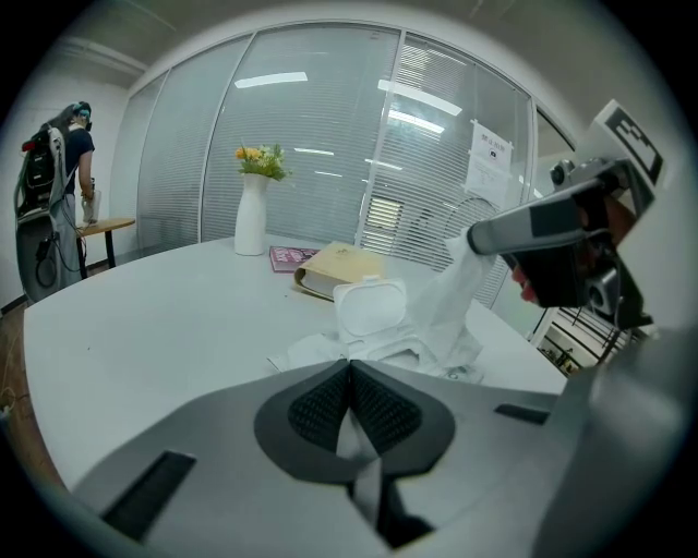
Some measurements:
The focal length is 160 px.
The depth of the wet wipe at (450, 295) is 121mm.
The depth of the spot at pixel (413, 235) is 886mm.
The depth of the spot at pixel (311, 329) is 218mm.
